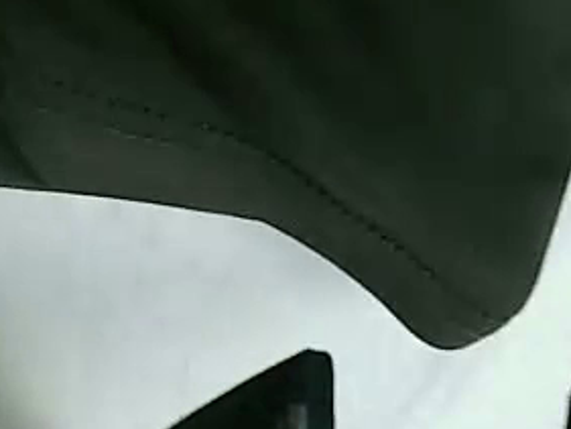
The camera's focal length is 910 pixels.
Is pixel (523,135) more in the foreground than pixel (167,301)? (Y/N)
Y.
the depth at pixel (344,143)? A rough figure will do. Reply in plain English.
From the look of it, pixel (344,143) is 17 centimetres from the camera.
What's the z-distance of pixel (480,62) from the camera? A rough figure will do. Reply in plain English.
The image puts pixel (480,62) at a depth of 16 centimetres.
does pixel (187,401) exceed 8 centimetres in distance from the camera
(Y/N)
Y.
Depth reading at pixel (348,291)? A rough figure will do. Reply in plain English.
Relative to the camera, pixel (348,291) sits at a depth of 19 centimetres.
